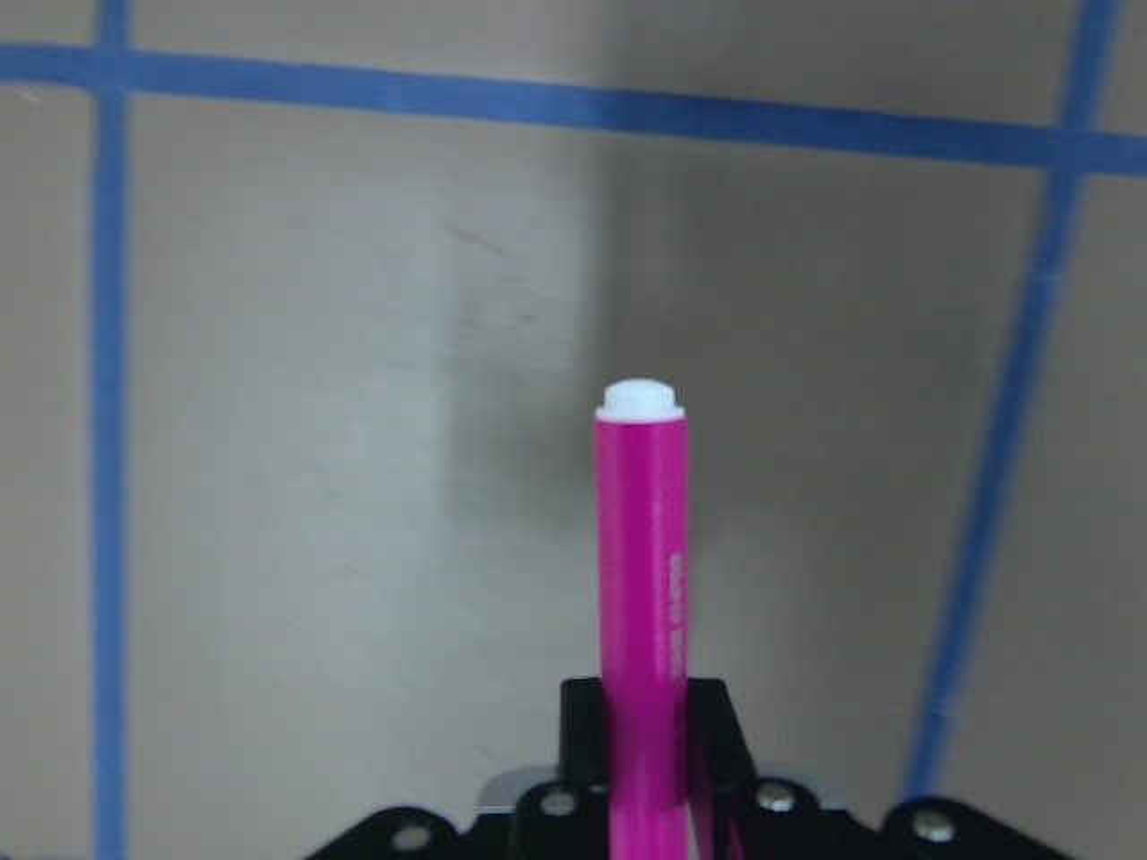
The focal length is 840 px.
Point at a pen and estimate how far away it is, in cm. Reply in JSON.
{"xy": [642, 429], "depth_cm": 14.3}
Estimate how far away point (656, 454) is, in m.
0.143
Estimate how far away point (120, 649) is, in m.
0.234
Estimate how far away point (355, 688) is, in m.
0.238
